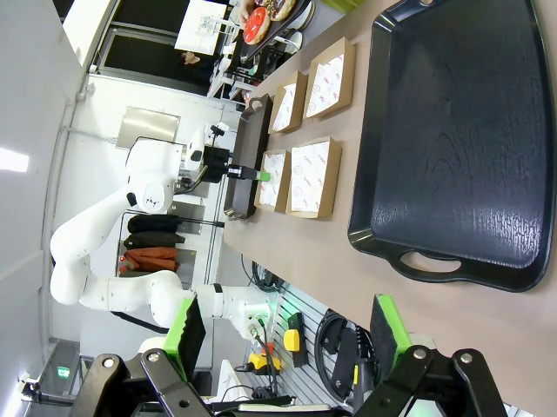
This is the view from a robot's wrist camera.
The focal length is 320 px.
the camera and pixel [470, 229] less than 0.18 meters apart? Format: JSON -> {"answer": false}
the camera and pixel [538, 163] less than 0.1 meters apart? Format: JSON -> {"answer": false}
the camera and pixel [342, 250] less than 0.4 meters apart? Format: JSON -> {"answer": false}
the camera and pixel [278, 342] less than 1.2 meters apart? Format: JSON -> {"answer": true}
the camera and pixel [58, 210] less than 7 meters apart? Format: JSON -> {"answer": true}
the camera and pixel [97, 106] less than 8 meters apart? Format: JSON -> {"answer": true}
